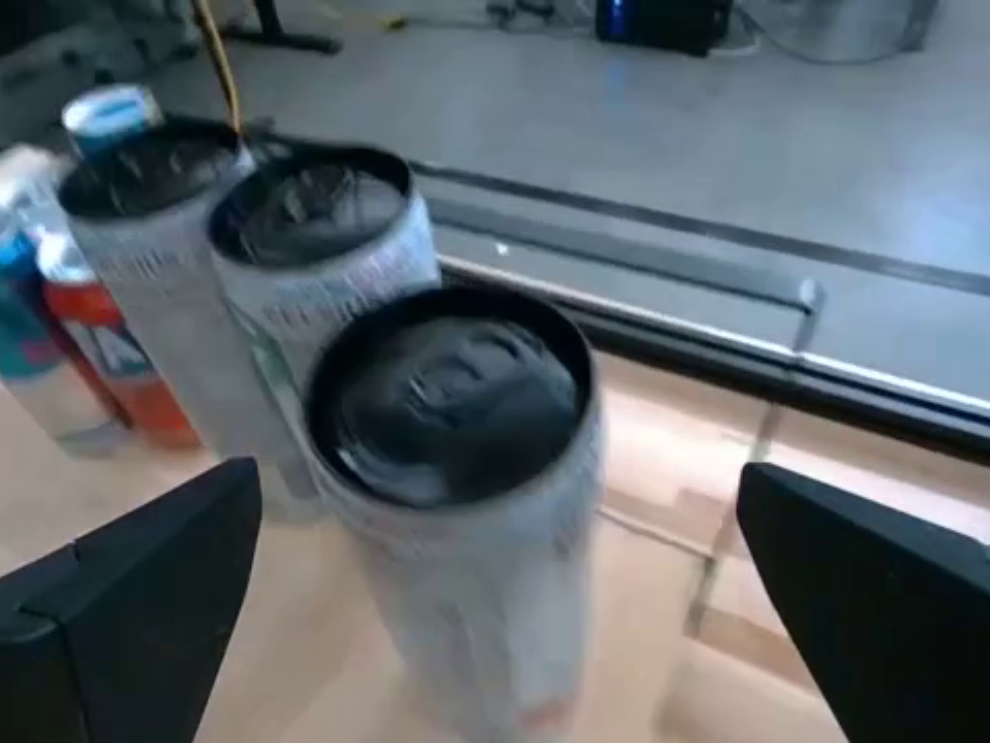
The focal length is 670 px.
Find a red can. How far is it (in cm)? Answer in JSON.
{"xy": [81, 306], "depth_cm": 30.4}
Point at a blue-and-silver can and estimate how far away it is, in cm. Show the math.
Pixel: (114, 112)
Endpoints: (68, 131), (151, 96)
Apparent size = √((151 - 68)² + (131 - 96)²) = 90 px
Actual size ≈ 5.2 cm
Depth = focal length × actual size / apparent size = 670 × 5.2 / 90 = 38.7 cm
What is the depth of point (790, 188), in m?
1.873
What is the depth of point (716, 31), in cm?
243.0
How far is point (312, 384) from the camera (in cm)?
14.8
